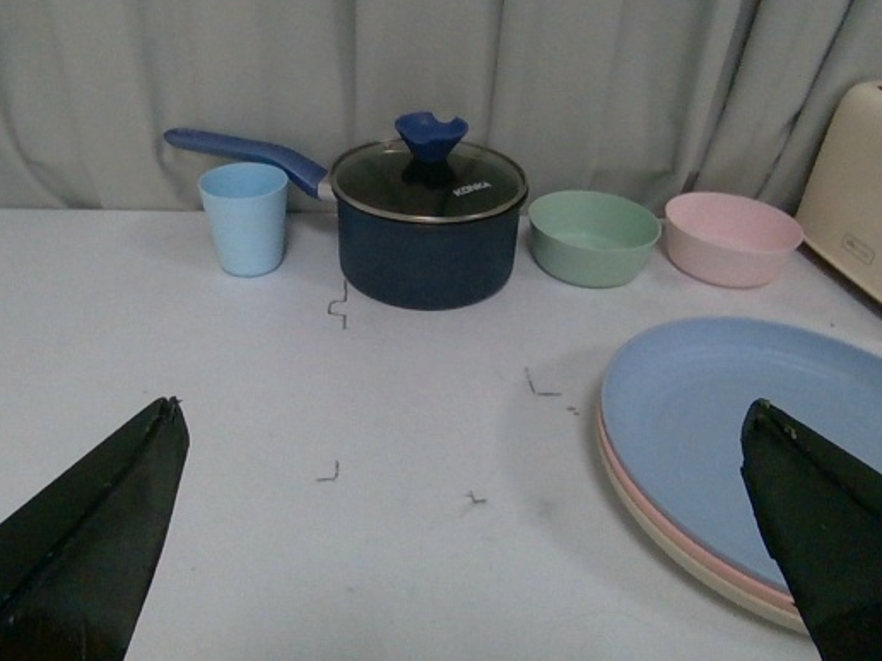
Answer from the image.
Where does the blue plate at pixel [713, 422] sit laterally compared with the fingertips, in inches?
Right: 8.2 inches.
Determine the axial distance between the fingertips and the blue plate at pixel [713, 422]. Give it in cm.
25.8 centimeters.
